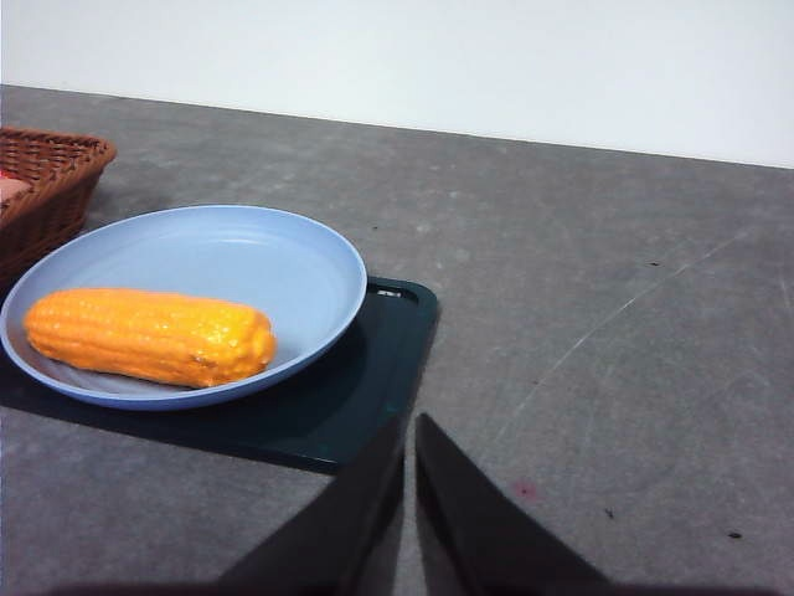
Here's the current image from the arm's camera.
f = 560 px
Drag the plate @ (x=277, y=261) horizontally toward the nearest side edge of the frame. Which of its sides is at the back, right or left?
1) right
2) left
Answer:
1
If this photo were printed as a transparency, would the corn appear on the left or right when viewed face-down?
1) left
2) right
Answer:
2
